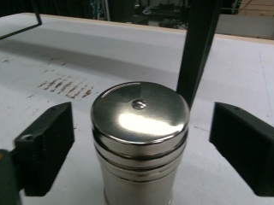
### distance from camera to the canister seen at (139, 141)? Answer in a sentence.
The distance between the lens and the canister seen at (139, 141) is 0.063 m.

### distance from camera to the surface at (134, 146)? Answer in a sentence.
The distance between the lens and the surface at (134, 146) is 0.063 m.

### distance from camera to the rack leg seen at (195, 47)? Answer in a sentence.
The distance between the lens and the rack leg seen at (195, 47) is 0.133 m.

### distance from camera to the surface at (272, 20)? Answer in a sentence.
The distance between the lens and the surface at (272, 20) is 1.417 m.

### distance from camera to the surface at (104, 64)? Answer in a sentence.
The distance between the lens and the surface at (104, 64) is 0.280 m.

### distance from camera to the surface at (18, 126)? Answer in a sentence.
The distance between the lens and the surface at (18, 126) is 0.176 m.

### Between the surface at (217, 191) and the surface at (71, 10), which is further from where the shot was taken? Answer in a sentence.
Between the surface at (217, 191) and the surface at (71, 10), the one that lies farther from the camera is the surface at (71, 10).

